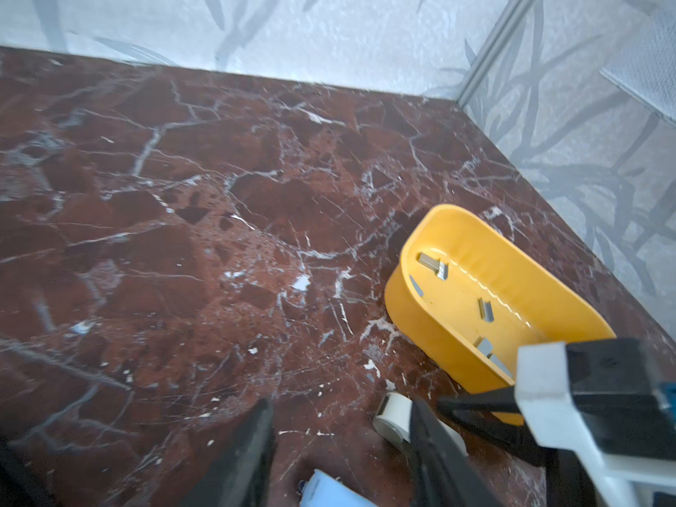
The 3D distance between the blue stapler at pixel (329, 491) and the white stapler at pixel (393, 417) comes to seven centimetres.
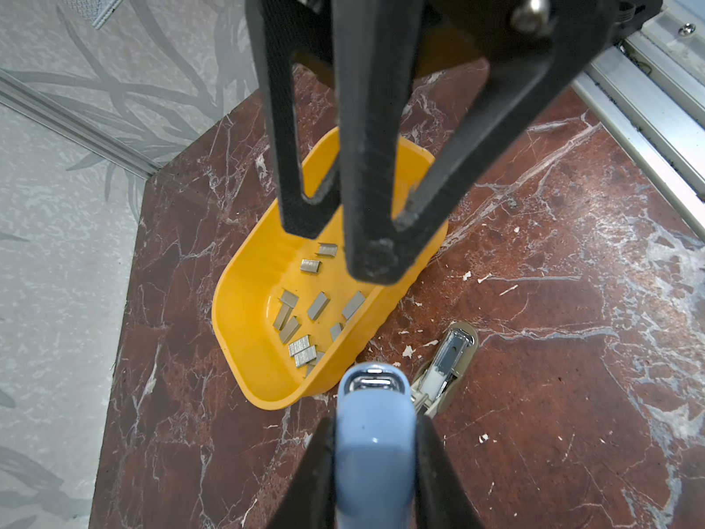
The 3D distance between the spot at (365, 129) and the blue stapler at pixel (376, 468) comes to eight centimetres.
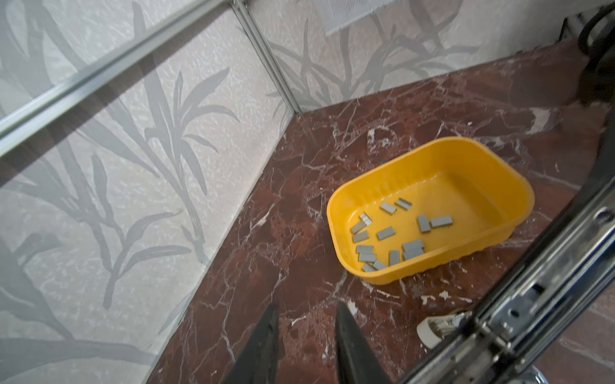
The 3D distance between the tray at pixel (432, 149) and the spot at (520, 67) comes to thirty-one centimetres.
